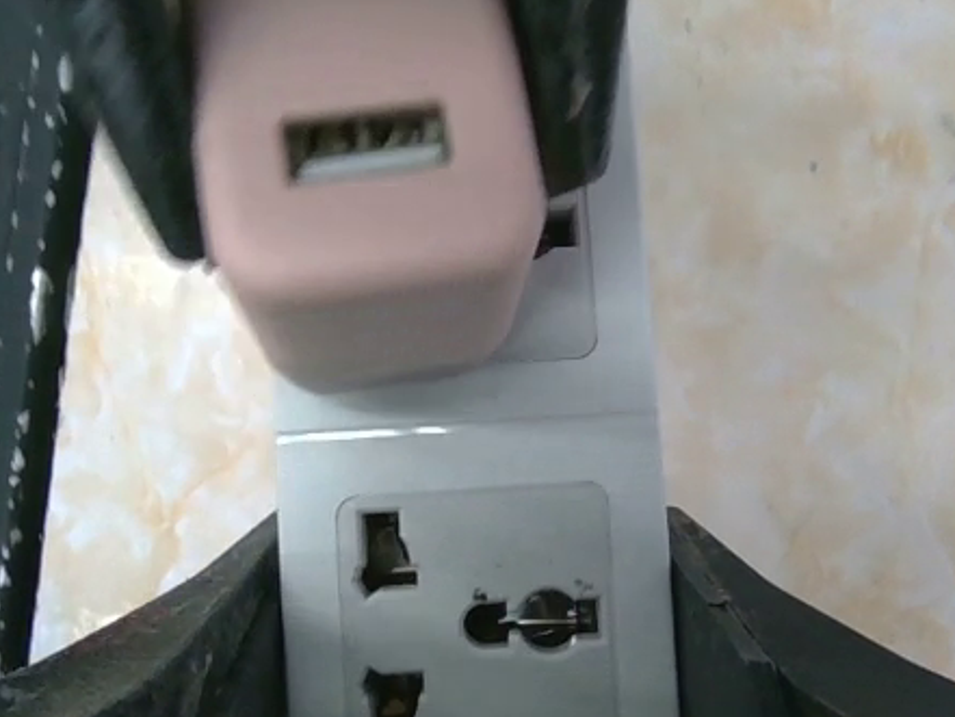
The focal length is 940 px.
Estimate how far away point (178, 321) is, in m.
0.241
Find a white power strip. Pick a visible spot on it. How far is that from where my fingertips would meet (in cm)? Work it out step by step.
Where the fingertips would meet: at (491, 530), depth ≈ 14.9 cm
White power strip: at (473, 529), depth ≈ 11.5 cm
Forward = object depth - fingertip depth = 11.5 - 14.9 = -3.4 cm
Right of the fingertips ≈ -0.1 cm
Down from the fingertips ≈ -0.5 cm
Distance = sqrt(forward^2 + right^2 + down^2) = sqrt((-3.4)^2 + (-0.1)^2 + (-0.5)^2) = 3.4 cm
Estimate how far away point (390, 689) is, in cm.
11.5
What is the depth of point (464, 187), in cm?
6.9
